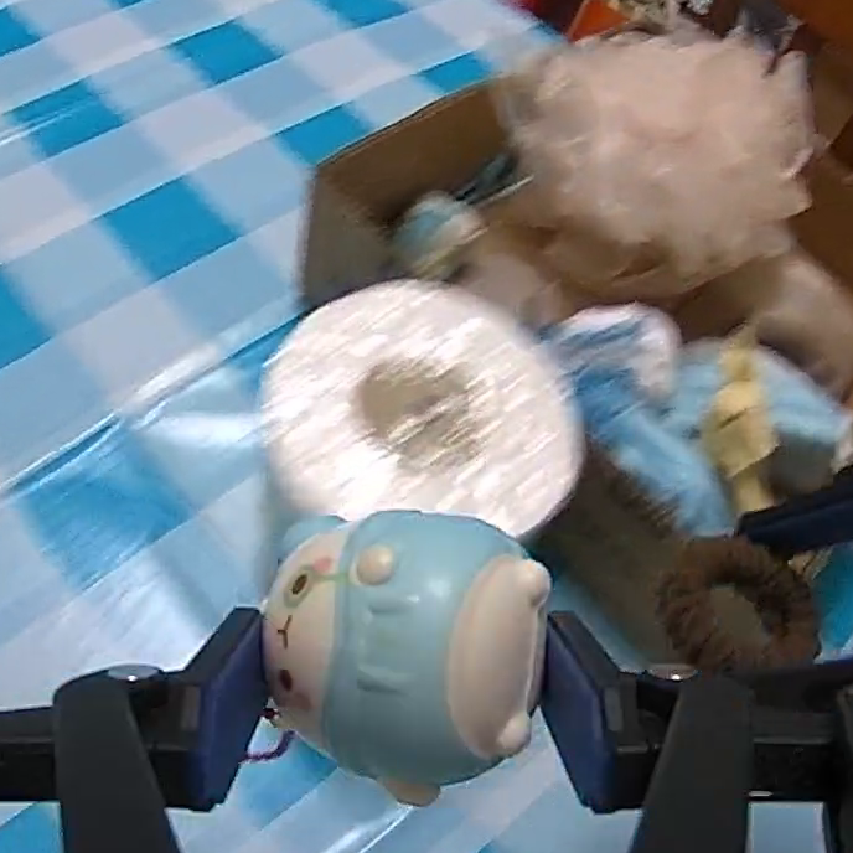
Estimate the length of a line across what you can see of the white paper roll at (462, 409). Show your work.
Actual size ≈ 9.9 cm
Endpoints: (262, 387), (579, 422)
Apparent size = √((579 − 262)² + (422 − 387)²) = 319 px
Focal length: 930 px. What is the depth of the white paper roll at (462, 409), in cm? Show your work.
Depth = focal length × actual size ÷ apparent size = 930 × 9.9 ÷ 319 = 28.9 cm
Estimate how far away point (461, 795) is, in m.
0.308
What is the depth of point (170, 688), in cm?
10.6
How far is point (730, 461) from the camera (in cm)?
34.7
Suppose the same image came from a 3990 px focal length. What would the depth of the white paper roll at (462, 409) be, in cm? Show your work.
Depth = focal length × actual size ÷ apparent size = 3990 × 9.9 ÷ 319 = 123.8 cm
